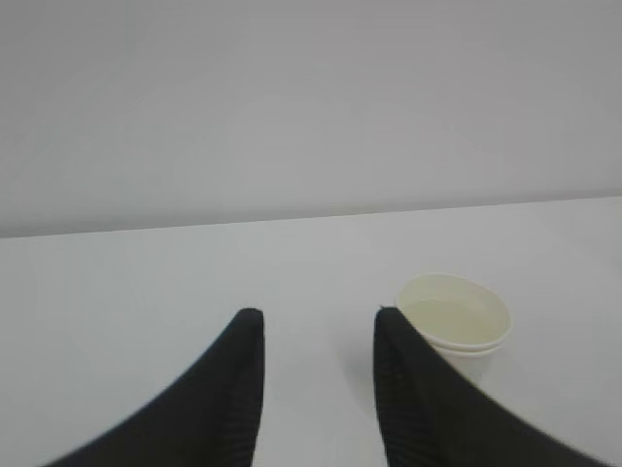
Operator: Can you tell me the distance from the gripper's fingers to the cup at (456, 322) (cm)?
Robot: 21.8 centimeters
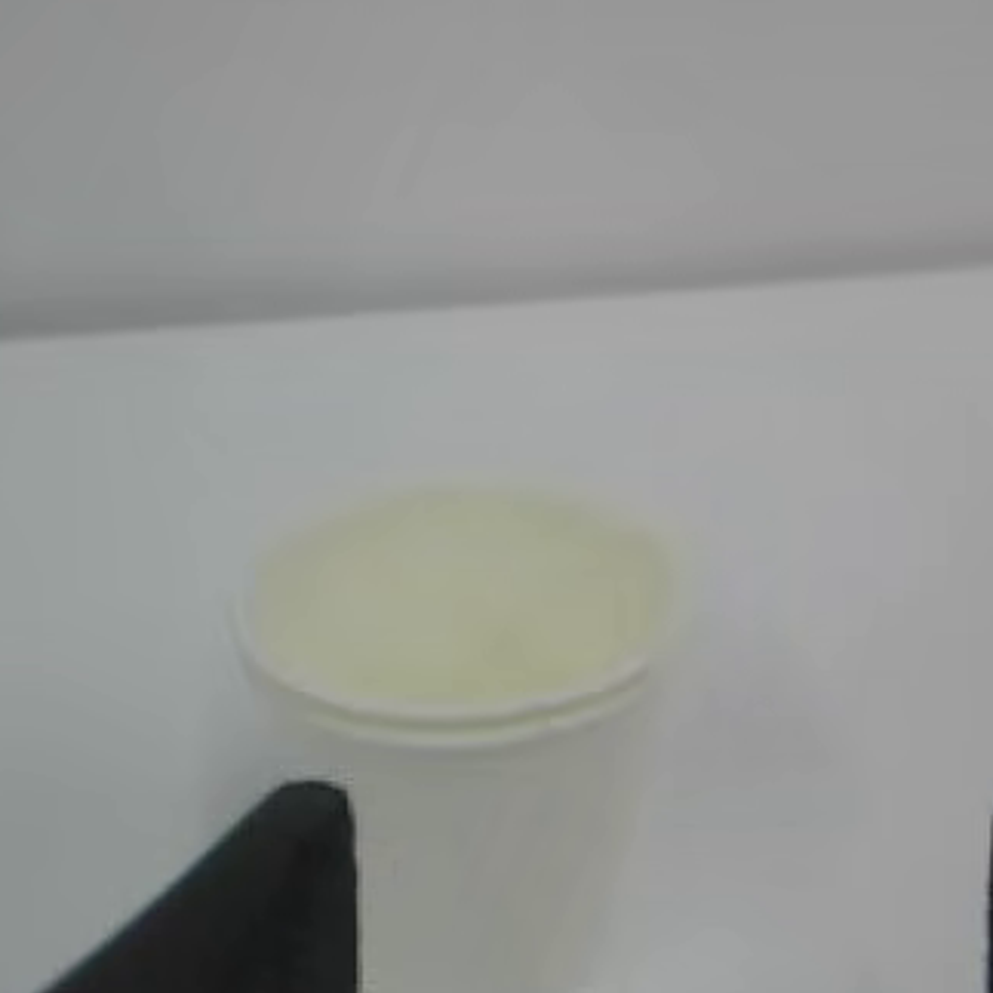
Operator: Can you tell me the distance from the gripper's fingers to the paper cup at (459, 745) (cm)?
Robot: 11.8 centimeters
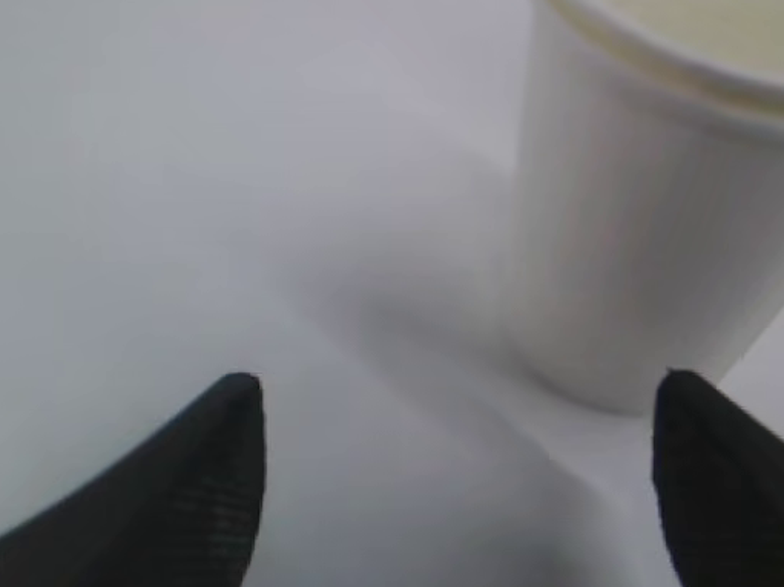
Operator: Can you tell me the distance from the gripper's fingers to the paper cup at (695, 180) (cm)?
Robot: 5.3 centimeters
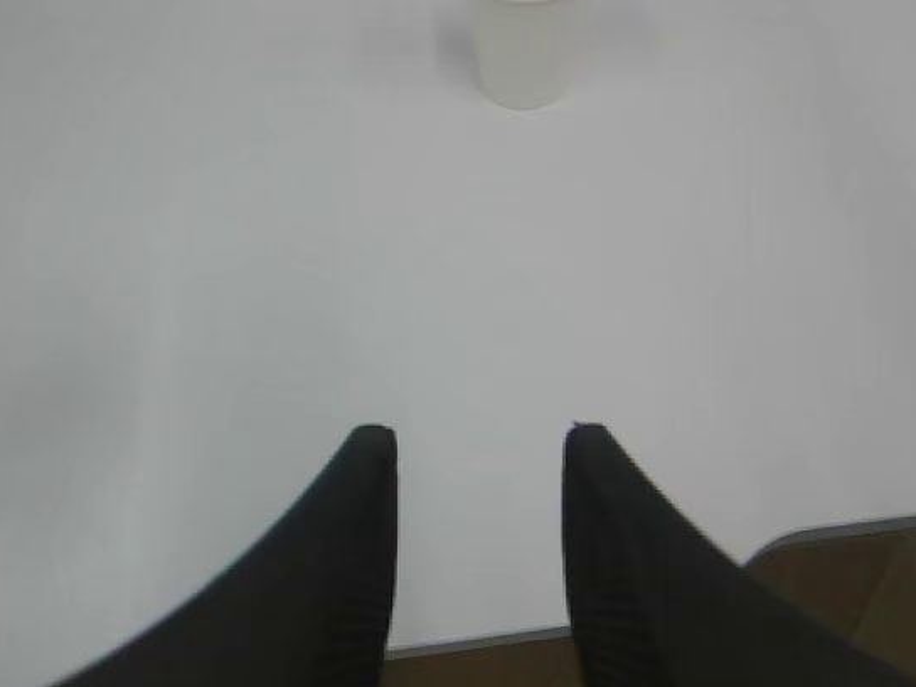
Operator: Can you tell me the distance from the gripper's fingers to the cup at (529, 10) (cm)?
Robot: 35.2 centimeters
